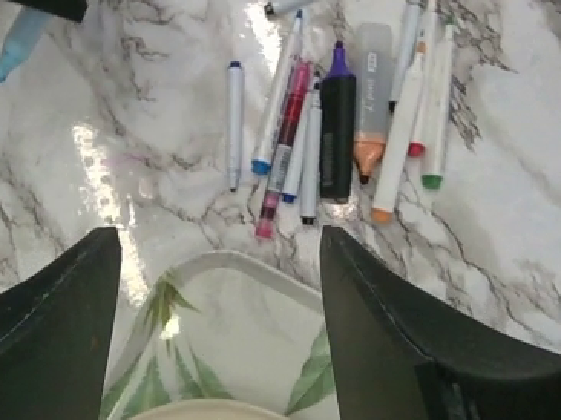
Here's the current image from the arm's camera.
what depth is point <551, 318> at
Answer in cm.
Around 36.0 centimeters.

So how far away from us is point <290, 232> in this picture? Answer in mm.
Around 376 millimeters.

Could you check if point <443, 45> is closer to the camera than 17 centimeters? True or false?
False.

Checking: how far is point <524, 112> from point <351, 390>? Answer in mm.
Around 311 millimeters.

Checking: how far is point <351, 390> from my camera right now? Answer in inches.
Around 4.5 inches.

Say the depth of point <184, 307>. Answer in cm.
Around 37.0 centimeters.

